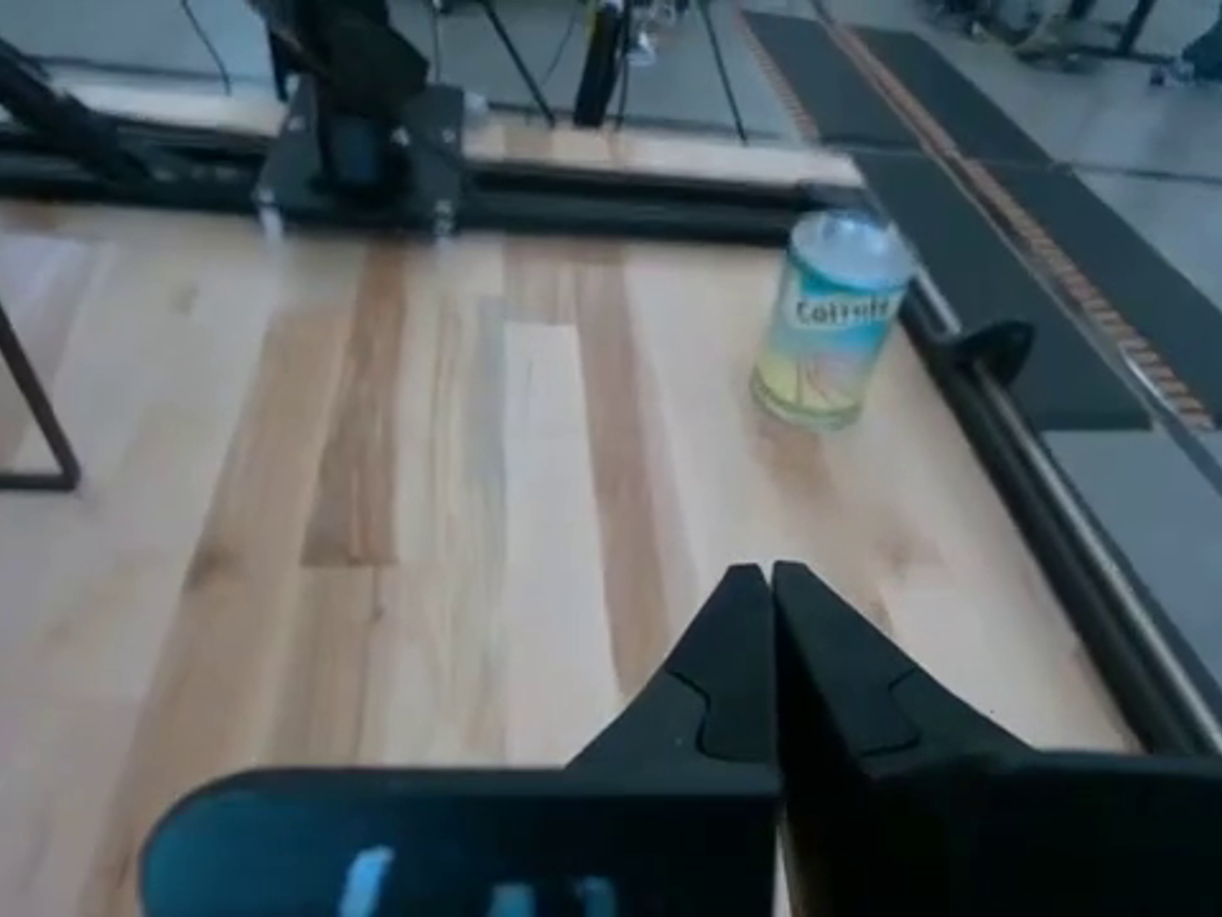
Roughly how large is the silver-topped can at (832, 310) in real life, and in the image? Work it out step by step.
Actual span ≈ 12.0 cm
Edge pixels: (796, 422), (865, 214)
Span in the image = sqrt((865 - 796)^2 + (422 - 214)^2) = 219 px
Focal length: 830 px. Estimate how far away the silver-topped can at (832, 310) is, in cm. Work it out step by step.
Distance from the camera = focal length * actual span / span in the image = 830 * 12.0 / 219 = 45.5 cm
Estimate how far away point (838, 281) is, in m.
0.42
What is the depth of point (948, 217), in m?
2.84
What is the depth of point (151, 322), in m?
0.45
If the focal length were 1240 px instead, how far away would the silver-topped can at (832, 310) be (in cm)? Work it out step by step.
Distance from the camera = focal length * actual span / span in the image = 1240 * 12.0 / 219 = 67.9 cm
